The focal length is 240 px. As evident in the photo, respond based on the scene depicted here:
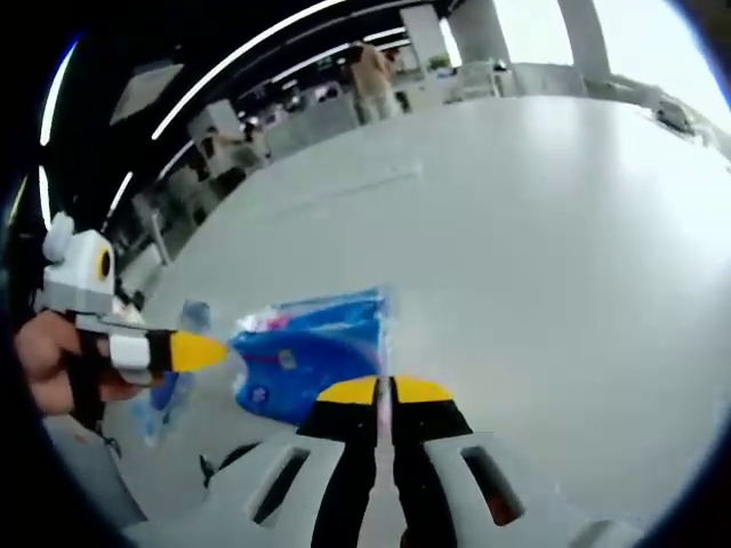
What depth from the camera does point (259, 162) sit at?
2531 millimetres

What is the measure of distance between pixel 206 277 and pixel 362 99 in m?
2.483

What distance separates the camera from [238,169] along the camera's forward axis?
2.631m

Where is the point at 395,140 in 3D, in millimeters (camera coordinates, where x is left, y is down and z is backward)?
(-45, -290, -498)

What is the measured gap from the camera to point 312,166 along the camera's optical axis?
0.589 m

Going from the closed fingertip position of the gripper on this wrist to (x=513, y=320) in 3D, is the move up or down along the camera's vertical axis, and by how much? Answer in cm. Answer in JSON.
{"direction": "up", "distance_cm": 2.1}

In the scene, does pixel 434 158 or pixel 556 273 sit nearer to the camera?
pixel 556 273

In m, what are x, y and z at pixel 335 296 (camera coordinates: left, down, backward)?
(0.036, 0.025, -0.214)

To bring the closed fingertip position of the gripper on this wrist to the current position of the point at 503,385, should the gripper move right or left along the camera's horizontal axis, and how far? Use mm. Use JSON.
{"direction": "right", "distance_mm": 62}

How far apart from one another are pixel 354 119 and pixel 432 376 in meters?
1.027

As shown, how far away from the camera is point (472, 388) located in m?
0.120

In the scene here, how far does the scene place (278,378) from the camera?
14.8 centimetres

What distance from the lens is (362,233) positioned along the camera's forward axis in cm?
26.9

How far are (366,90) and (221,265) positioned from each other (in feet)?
8.053

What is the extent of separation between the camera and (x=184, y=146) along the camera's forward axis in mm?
2787

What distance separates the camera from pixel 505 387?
0.113 meters

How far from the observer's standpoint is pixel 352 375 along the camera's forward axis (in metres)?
0.144

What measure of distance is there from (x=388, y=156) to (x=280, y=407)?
43.4 cm

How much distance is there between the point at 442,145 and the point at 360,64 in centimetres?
231.8

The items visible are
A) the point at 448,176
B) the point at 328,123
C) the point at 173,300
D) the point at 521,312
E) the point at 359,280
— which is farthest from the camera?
the point at 328,123

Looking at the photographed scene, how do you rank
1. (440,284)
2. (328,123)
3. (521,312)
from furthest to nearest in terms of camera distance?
(328,123) → (440,284) → (521,312)

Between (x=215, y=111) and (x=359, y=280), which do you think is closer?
(x=359, y=280)

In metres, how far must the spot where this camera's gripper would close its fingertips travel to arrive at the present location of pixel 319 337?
0.054

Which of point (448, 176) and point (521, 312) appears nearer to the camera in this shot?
point (521, 312)

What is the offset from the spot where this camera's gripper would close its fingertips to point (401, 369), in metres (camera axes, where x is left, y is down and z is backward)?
(-0.005, 0.010, -0.018)

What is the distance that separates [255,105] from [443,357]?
3.946 meters

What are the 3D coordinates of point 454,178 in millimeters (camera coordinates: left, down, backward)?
(-102, -118, -292)
